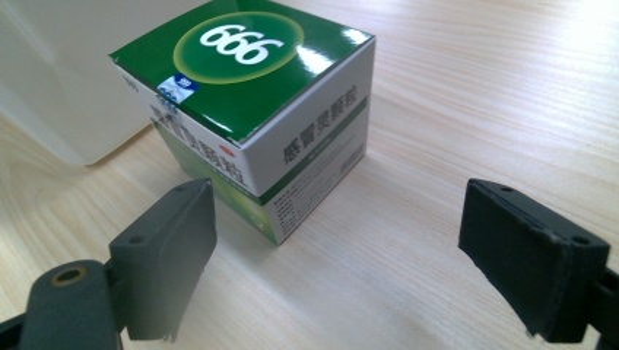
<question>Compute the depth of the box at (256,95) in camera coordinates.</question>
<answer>109 millimetres</answer>
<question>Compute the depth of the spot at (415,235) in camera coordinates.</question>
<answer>153 millimetres</answer>
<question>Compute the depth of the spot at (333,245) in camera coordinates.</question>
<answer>154 millimetres</answer>
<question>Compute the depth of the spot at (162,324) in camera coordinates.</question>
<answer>69 millimetres</answer>
